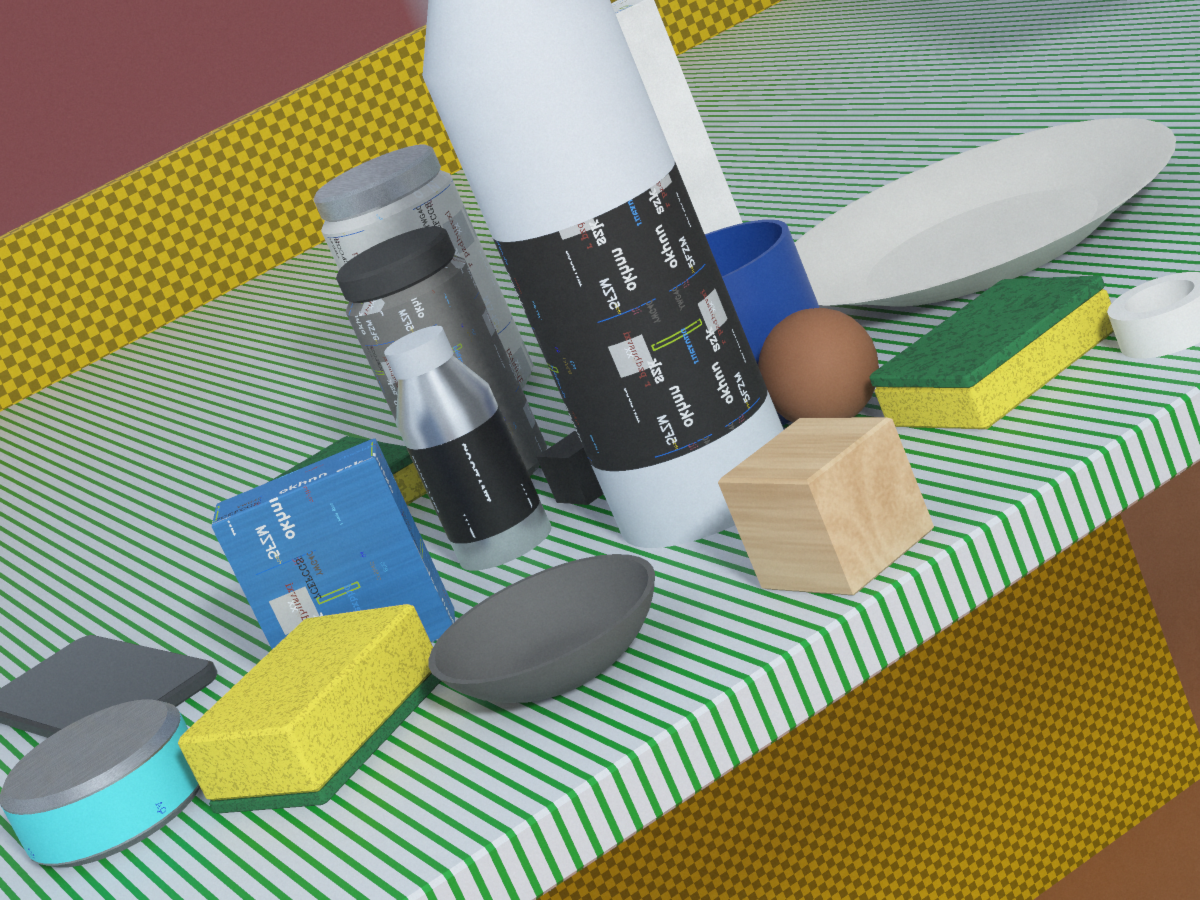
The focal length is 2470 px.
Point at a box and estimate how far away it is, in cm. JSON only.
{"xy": [330, 545], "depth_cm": 110.0}
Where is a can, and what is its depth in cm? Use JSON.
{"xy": [100, 784], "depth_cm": 102.9}
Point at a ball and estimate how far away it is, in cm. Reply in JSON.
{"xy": [818, 365], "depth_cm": 113.5}
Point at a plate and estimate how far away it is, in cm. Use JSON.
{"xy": [982, 214], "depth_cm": 136.9}
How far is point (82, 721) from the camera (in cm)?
109.9
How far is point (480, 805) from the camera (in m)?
0.945
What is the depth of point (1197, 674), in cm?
272.9
